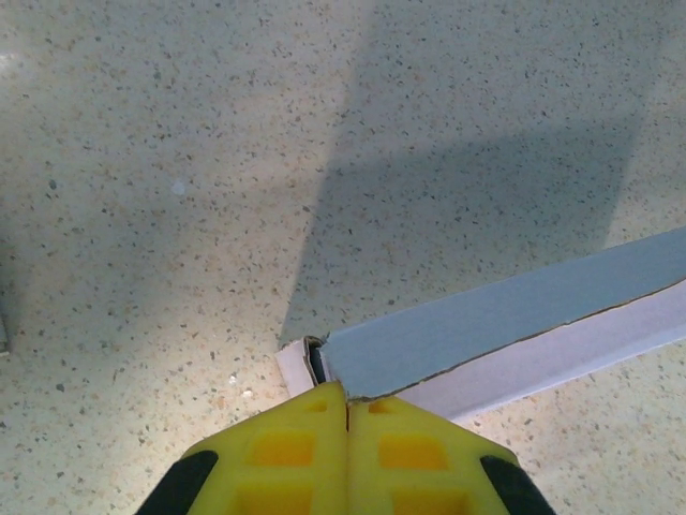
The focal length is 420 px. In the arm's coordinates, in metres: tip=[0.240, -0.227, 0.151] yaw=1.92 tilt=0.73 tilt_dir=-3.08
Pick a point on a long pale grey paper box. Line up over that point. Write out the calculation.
Long pale grey paper box: pixel (382, 356)
Spot straight below the gripper: (287, 376)
Gap right in the image ≈ 0.009 m
Gap up in the image ≈ 0.012 m
Image right, in the arm's axes = (cos(yaw), sin(yaw)) = (cos(1.92), sin(1.92)) = (-0.342, 0.940)
Image up, in the arm's axes = (-sin(yaw), cos(yaw)) = (-0.940, -0.342)
Move = gap right · image right + gap up · image up = 0.009 · (-0.342, 0.940) + 0.012 · (-0.940, -0.342) = (-0.014, 0.004) m
New position = tip + move = (0.240, -0.227) + (-0.014, 0.004) = (0.226, -0.223) m
Distance to move = √((-0.014)² + 0.004²) = 0.015 m
Lined up to begin with (within 0.02 m)? 0.015 < 0.02, so yes
